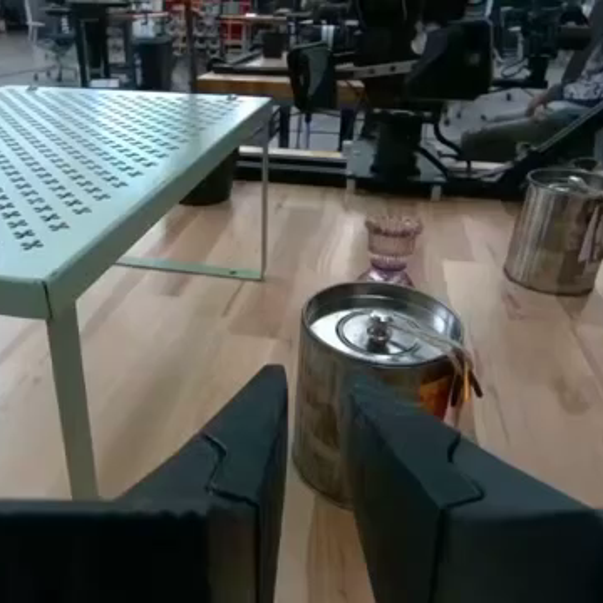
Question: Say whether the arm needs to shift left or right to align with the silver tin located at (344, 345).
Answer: Right

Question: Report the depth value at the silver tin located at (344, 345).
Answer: 24.7 cm

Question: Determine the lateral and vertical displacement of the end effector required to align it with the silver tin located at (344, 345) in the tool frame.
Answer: Right 2.6 cm / down 4.6 cm

